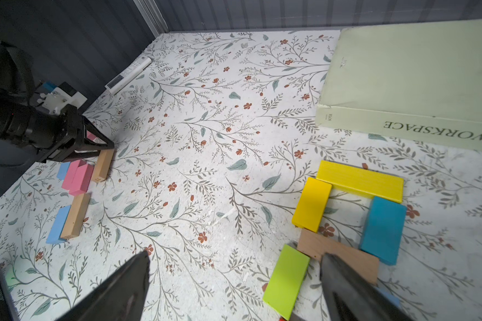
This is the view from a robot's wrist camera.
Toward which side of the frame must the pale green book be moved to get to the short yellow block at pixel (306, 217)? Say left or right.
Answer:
left
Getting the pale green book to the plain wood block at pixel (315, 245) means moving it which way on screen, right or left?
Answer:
left
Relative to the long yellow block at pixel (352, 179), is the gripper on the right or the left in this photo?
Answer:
left
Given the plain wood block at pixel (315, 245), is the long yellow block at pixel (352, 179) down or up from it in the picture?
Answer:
up
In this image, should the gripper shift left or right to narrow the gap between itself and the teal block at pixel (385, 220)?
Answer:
right
